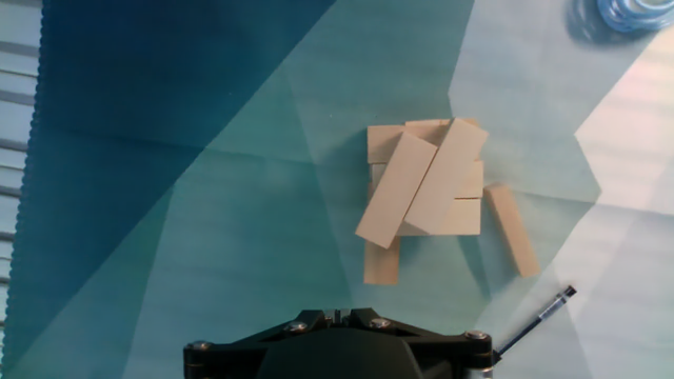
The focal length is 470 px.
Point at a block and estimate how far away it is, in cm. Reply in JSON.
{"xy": [501, 203], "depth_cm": 37.6}
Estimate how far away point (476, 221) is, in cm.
32.9
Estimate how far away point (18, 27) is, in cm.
39.2
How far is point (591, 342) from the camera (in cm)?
41.2
